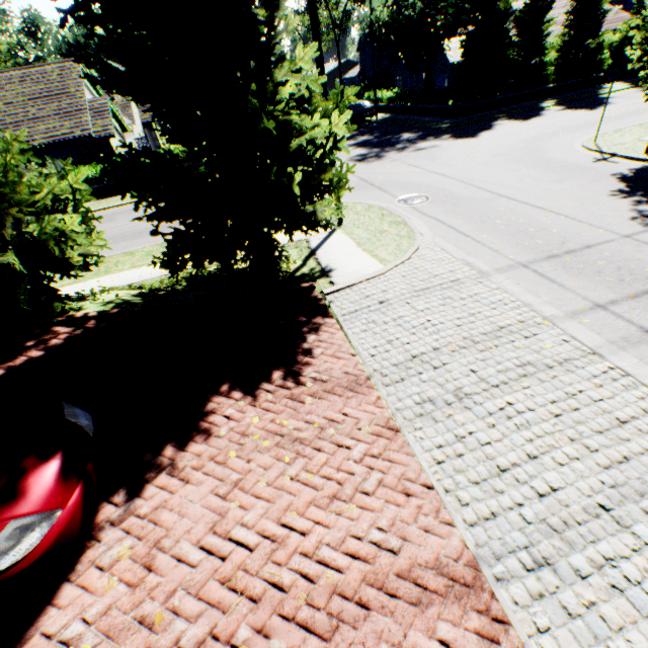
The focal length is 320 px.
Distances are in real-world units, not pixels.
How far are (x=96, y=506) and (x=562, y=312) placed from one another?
739 centimetres

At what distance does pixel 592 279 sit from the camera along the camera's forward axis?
21.0ft

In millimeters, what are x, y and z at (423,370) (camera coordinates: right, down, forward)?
(1608, 743, 5223)

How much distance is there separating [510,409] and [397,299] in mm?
3163

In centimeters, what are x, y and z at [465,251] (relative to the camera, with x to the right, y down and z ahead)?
(354, -181, 812)

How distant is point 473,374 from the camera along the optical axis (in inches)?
195

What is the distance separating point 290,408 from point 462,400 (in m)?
2.49

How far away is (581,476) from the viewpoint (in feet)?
11.8

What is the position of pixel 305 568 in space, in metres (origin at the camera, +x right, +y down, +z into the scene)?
(-0.18, 2.38, 3.15)

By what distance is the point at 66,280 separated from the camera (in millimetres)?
10547

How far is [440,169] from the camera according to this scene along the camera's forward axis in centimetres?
1433

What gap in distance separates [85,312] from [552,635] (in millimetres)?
8543

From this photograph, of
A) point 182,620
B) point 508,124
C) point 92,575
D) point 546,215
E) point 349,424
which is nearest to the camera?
point 182,620

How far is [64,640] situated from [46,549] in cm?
76

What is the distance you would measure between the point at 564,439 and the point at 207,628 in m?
4.27

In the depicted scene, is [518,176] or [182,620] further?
[518,176]

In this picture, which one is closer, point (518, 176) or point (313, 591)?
point (313, 591)

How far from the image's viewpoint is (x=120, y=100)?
104ft

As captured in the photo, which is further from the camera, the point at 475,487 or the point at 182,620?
the point at 475,487

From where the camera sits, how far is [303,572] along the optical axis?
3127 millimetres

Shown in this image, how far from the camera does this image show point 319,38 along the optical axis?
313 inches

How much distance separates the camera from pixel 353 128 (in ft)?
22.1

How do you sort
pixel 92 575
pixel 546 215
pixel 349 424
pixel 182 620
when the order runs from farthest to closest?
1. pixel 546 215
2. pixel 349 424
3. pixel 92 575
4. pixel 182 620
